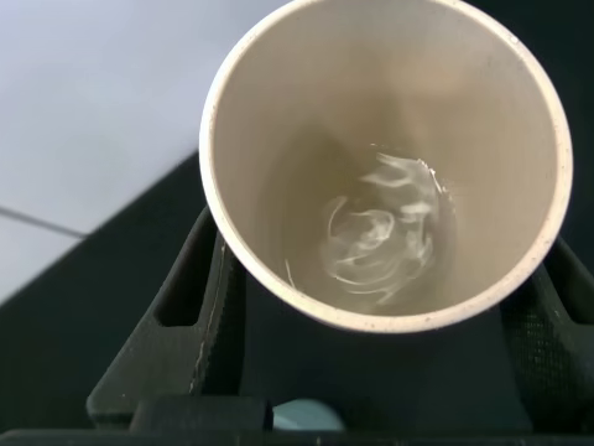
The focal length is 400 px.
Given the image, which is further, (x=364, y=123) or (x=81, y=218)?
(x=81, y=218)

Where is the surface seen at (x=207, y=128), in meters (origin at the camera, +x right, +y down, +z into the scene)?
(-0.018, -0.019, 0.084)

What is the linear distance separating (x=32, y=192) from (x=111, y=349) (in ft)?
0.52

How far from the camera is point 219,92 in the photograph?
3.36 inches

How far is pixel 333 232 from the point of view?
0.14m

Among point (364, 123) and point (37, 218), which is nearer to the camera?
point (364, 123)

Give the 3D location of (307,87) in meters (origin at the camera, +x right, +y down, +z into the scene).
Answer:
(0.003, -0.037, 0.110)

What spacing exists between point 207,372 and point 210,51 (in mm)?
328

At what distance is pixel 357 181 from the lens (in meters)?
0.14

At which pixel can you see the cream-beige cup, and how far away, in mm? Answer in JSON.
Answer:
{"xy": [381, 161], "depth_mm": 135}

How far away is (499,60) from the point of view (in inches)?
3.41

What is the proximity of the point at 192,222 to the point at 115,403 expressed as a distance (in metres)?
0.33

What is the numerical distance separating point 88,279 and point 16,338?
3.88 inches

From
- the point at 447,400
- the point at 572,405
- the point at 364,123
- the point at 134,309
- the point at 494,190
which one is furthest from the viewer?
the point at 134,309

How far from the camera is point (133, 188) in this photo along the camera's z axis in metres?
0.41

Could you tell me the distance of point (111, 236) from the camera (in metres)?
0.42

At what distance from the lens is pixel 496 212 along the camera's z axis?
99 millimetres

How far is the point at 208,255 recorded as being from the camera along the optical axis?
100 mm
